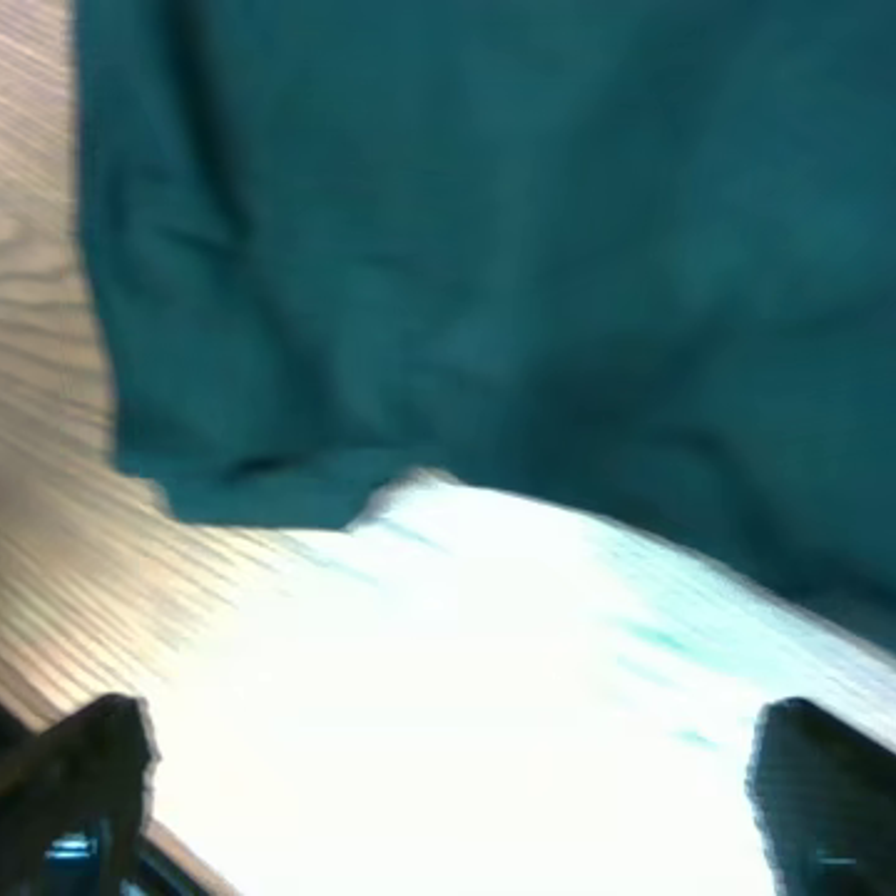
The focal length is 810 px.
fingertip distance (the garment at (765, 272)) ... 164 mm
